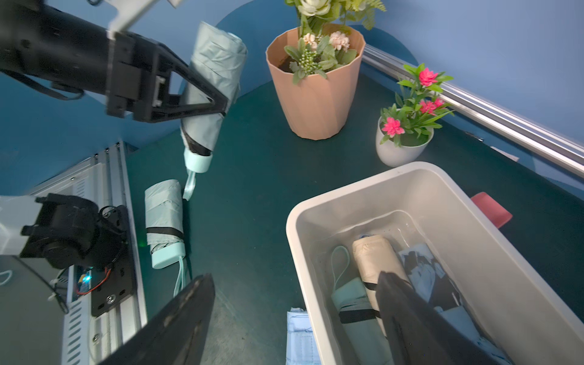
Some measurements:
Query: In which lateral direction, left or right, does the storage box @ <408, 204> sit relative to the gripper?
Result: right
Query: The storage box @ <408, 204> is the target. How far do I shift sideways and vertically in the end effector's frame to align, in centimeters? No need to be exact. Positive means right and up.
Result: [18, -10]
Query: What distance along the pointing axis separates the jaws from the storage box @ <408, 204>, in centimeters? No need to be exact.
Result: 21
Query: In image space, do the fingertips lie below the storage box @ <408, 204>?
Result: yes
